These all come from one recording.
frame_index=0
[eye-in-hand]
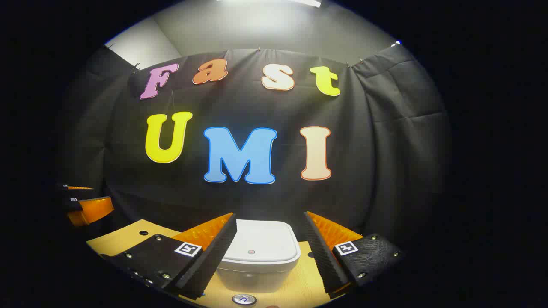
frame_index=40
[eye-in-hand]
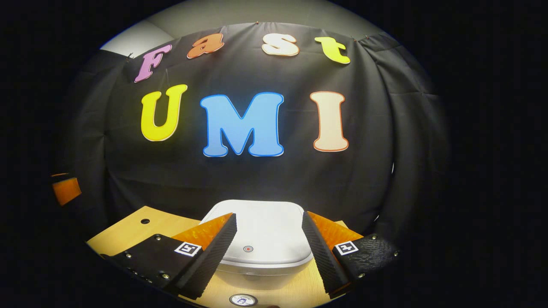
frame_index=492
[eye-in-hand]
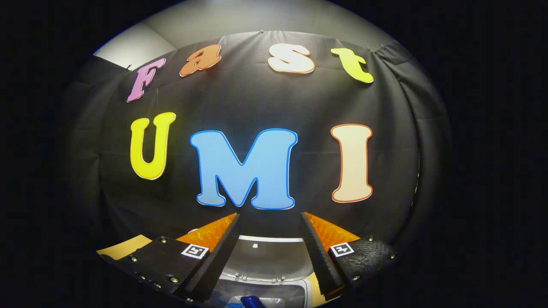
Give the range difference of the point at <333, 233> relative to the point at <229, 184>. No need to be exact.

-305 mm

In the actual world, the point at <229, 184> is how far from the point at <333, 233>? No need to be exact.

355 mm

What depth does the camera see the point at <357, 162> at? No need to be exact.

388 mm

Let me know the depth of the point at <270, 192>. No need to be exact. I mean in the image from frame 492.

393 mm

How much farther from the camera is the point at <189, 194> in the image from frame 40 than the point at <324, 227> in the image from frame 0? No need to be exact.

444 mm

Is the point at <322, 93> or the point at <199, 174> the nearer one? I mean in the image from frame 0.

The point at <199, 174>

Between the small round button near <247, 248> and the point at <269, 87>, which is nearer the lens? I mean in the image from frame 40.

The small round button near <247, 248>

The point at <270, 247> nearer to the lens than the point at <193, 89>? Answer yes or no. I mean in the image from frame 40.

Yes

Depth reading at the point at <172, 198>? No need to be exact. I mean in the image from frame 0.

553 mm

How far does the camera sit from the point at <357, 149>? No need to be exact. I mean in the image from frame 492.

390 mm

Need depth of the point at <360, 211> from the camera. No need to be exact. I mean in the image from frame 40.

588 mm

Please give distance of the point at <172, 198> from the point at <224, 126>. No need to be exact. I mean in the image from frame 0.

508 mm

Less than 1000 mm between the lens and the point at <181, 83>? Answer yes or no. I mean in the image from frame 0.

Yes

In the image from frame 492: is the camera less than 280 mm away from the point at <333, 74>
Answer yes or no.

No

